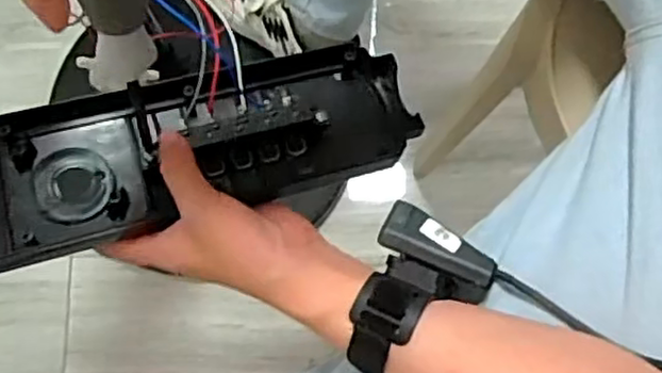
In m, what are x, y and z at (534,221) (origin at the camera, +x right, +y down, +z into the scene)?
(0.125, 0.021, 0.437)

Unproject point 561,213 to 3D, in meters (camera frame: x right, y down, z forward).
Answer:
(0.140, 0.016, 0.433)

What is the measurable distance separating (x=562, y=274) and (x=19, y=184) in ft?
1.064

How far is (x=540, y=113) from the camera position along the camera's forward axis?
55.6cm

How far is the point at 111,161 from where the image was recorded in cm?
44.6

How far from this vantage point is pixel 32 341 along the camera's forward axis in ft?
3.376

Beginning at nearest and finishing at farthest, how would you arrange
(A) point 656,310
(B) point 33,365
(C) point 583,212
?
(A) point 656,310, (C) point 583,212, (B) point 33,365

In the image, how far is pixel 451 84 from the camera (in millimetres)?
997

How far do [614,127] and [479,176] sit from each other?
1.749 feet

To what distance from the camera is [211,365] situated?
36.94 inches

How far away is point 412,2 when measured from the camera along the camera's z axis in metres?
1.037

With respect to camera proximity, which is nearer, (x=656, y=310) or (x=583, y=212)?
(x=656, y=310)

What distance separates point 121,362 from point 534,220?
68.5cm

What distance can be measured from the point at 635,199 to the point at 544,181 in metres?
0.065

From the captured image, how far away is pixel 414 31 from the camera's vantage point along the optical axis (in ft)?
3.384

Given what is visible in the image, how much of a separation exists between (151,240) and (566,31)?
0.340 meters

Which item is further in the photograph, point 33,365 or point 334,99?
point 33,365

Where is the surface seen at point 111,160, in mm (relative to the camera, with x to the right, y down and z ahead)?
(-135, -16, 446)

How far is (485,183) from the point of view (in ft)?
3.184

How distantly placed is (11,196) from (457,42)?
0.723 m

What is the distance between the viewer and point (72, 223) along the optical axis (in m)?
0.430

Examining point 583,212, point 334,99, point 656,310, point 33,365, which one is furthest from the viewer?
point 33,365

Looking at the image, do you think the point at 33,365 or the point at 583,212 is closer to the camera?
the point at 583,212
